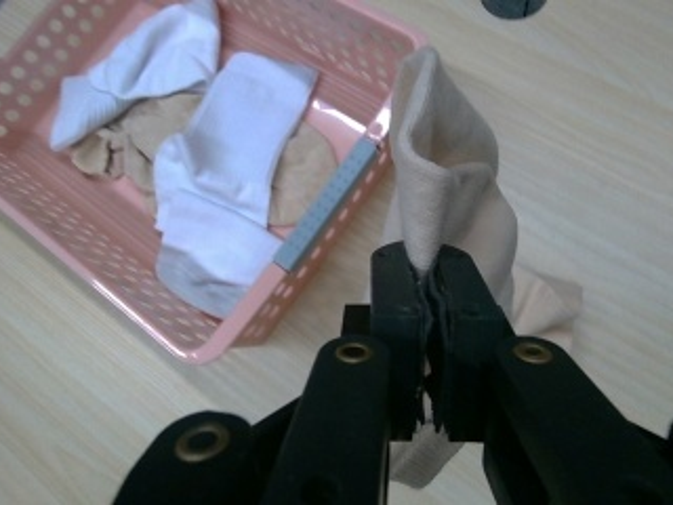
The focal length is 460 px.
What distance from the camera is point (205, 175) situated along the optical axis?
0.32m

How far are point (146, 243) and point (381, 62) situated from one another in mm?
210

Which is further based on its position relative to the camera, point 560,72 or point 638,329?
point 560,72

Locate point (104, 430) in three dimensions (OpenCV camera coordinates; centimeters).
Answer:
(-15.6, 12.1, 32.4)

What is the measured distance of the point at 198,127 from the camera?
325mm

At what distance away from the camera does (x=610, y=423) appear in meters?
0.05

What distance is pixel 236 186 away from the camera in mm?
318

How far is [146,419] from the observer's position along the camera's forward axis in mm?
318

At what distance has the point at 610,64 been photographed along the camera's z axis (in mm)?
297

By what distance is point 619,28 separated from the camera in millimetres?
300

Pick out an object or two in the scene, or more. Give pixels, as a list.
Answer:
- beige sock (453, 200)

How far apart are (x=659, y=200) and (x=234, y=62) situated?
0.31 m

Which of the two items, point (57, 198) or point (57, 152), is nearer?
point (57, 198)

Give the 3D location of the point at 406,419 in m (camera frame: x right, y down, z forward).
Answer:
(0.013, 0.030, 0.081)

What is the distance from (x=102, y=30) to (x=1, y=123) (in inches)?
4.19

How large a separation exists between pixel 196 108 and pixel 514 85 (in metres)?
0.23

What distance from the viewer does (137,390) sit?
1.064 ft

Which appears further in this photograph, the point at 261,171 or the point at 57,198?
the point at 57,198
